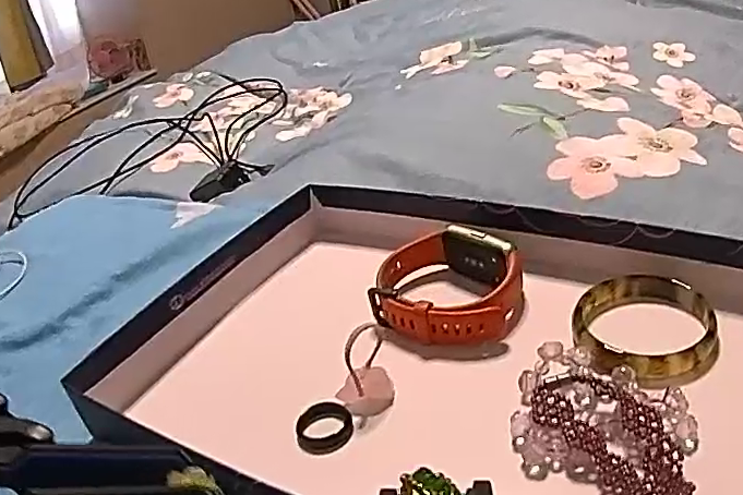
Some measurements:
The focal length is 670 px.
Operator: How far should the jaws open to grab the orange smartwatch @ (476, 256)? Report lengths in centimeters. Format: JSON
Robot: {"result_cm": 7.0}
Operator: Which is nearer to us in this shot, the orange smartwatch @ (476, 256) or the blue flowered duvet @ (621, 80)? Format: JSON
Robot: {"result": "orange smartwatch"}
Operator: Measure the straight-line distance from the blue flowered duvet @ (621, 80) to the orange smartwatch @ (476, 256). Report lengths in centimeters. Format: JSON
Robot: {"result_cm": 51.8}
